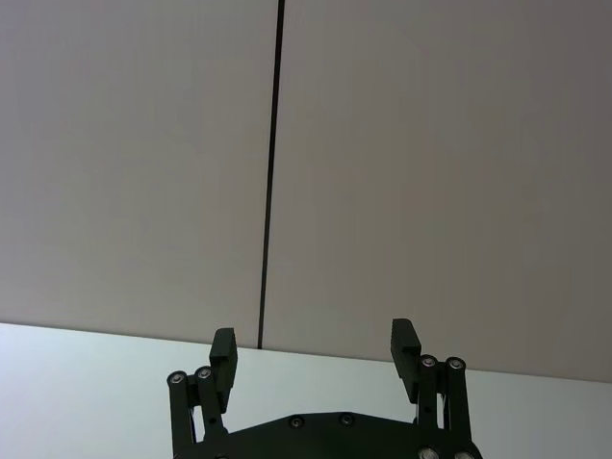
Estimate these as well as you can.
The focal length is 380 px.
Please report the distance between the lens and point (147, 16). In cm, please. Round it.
26 centimeters
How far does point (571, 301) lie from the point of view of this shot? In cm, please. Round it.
36 centimeters
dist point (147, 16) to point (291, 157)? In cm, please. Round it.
14 centimeters
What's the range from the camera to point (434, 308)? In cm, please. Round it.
37 centimeters
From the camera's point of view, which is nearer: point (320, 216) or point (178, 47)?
point (178, 47)
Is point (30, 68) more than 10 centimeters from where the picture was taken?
yes
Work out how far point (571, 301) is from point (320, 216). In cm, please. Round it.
25 centimeters
